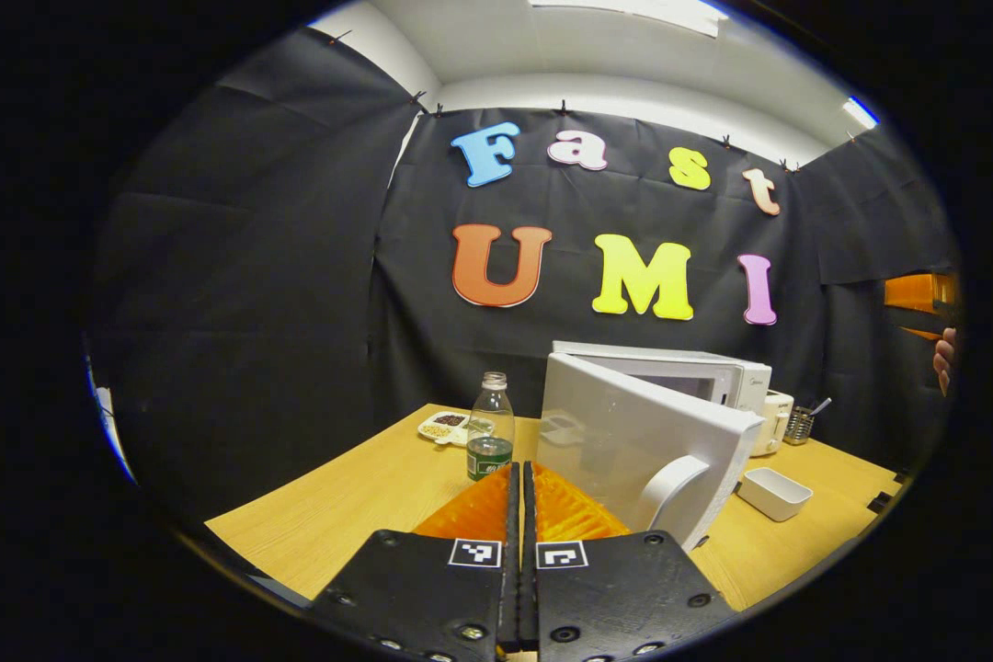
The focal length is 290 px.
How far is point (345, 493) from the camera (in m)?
0.29
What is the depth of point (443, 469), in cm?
41.7
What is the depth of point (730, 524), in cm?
26.1
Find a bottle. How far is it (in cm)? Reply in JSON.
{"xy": [492, 415], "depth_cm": 31.9}
